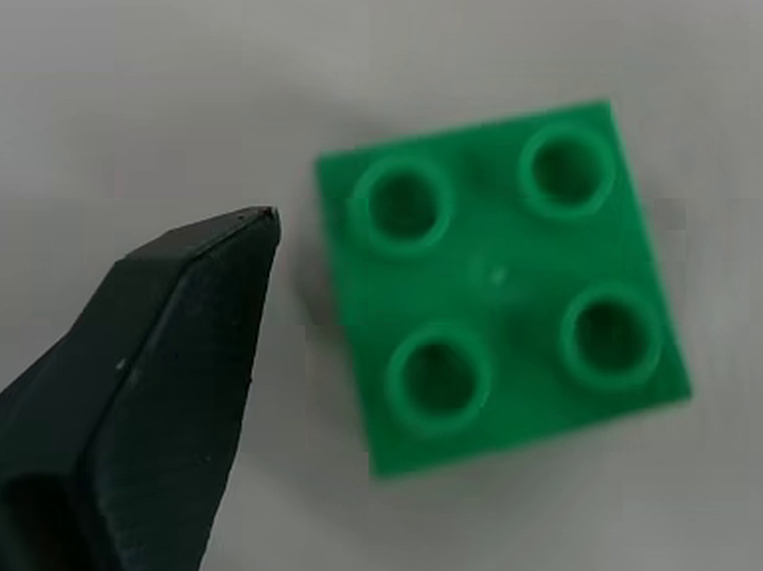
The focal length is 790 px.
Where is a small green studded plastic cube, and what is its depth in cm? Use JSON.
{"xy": [502, 304], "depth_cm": 8.7}
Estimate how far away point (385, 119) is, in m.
0.117
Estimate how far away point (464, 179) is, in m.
0.091
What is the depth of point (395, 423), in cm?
8.4
